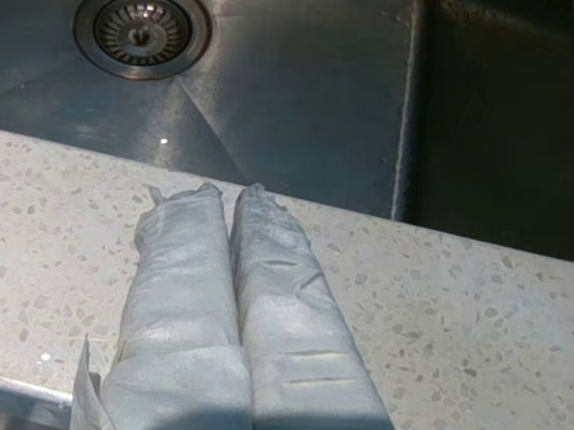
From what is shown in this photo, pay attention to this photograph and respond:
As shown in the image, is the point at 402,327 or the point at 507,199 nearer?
the point at 402,327

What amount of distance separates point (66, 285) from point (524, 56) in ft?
0.990

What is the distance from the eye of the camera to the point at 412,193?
0.567 metres

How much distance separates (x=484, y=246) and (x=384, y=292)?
0.046m

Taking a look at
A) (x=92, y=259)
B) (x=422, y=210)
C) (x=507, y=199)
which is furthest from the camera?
(x=422, y=210)

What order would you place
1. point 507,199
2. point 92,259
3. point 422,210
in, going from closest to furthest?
1. point 92,259
2. point 507,199
3. point 422,210

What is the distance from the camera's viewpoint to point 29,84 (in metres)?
0.566

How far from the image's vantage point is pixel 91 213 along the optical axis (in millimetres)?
250

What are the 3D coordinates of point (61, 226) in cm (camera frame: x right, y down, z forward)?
(-8.2, 0.4, 24.6)

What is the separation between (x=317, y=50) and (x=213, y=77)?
0.098 m

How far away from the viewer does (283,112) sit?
23.57 inches

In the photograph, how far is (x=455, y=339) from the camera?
25.4 cm

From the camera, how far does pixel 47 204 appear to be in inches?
9.80

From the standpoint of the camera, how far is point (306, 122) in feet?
1.962

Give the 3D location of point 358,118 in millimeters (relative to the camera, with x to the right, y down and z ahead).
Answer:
(57, -80, 610)

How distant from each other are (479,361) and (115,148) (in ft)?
1.237

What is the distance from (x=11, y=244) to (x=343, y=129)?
0.399 meters

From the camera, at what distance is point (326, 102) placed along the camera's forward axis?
24.09 inches

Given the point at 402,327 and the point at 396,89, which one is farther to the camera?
the point at 396,89

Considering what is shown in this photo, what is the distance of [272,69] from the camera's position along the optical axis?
0.618 metres

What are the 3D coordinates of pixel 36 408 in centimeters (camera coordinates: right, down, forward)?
(-8.3, 6.5, 22.1)

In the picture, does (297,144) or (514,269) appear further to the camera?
(297,144)

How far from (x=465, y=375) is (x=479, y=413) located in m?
0.013
